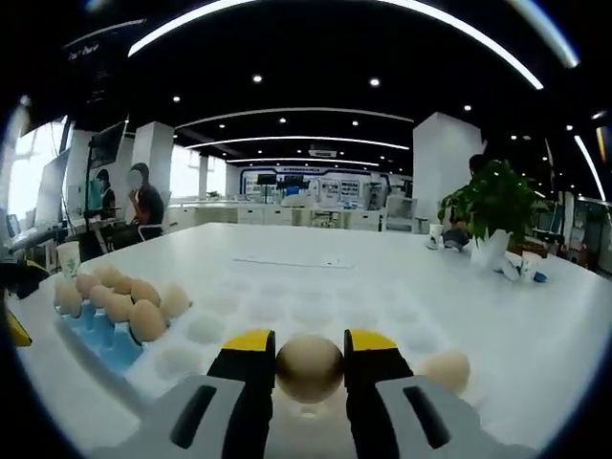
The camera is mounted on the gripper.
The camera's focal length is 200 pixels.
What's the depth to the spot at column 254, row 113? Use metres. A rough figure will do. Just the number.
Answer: 3.62
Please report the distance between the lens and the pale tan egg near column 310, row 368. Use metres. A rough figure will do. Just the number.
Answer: 0.08
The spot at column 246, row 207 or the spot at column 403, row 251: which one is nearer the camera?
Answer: spot at column 403, row 251
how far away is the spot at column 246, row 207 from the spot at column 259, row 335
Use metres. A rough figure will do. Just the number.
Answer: 2.82
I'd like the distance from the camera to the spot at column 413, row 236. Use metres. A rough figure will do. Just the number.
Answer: 0.90
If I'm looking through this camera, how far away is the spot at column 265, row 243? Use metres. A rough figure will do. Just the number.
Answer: 0.66
